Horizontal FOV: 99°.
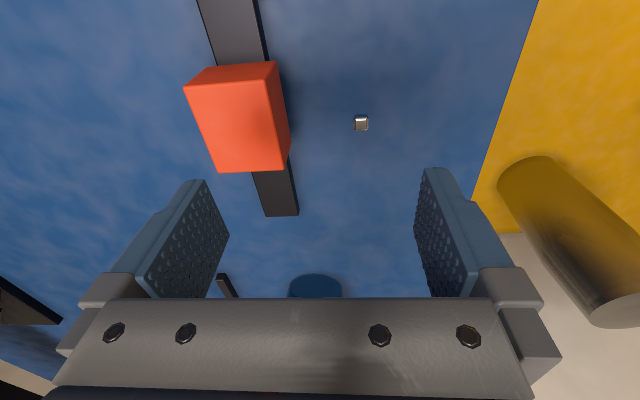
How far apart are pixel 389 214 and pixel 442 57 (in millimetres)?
168

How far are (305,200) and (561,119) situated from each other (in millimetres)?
1194

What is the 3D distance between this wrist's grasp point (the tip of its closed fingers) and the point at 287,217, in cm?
20.7

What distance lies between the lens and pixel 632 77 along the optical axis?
0.92m

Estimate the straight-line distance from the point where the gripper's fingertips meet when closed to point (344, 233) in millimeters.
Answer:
222

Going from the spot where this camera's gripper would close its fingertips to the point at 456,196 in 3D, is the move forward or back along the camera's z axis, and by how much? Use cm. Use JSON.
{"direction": "back", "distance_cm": 3.3}

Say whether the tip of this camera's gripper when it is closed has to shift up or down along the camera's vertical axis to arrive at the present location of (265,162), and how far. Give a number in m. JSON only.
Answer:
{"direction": "up", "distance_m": 0.032}

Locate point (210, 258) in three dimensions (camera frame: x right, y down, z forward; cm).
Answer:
(-5.0, 2.6, 12.5)

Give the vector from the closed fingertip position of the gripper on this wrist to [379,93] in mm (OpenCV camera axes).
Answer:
(52, -92, 99)

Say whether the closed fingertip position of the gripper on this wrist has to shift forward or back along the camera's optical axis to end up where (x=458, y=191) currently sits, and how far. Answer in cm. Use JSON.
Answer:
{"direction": "back", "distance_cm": 3.1}

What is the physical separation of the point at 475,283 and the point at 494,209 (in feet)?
4.88

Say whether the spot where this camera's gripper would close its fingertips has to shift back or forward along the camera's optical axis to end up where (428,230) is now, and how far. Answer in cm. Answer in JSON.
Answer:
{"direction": "back", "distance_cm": 2.3}

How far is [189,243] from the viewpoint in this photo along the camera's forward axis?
11.0 cm

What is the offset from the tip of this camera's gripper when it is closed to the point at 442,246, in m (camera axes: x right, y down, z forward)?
(0.044, 0.013, -0.039)

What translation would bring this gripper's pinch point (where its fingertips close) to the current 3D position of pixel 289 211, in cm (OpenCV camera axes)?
(-3.2, 1.0, 17.9)

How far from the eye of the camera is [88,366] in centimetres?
5.9

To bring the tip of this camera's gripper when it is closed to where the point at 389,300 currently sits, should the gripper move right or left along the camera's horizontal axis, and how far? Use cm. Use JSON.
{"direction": "right", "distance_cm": 1.9}

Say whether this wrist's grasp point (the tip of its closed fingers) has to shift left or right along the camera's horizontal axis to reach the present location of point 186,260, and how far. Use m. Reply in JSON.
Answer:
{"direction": "left", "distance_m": 0.050}

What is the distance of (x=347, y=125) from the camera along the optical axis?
251 millimetres

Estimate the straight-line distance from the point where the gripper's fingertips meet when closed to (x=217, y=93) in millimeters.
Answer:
109
